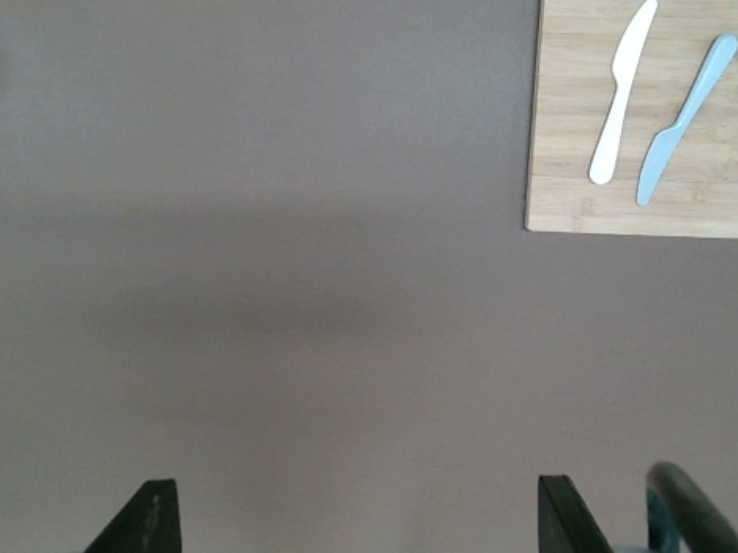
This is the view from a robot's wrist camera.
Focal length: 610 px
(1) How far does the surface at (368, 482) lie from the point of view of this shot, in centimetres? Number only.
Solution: 67.4
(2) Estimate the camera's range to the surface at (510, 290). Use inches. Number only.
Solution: 24.4
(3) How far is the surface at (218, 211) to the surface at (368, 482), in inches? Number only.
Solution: 13.1
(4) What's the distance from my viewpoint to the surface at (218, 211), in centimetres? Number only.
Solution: 62.0
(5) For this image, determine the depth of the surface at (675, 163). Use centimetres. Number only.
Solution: 57.1
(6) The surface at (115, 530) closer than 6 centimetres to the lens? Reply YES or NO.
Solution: NO
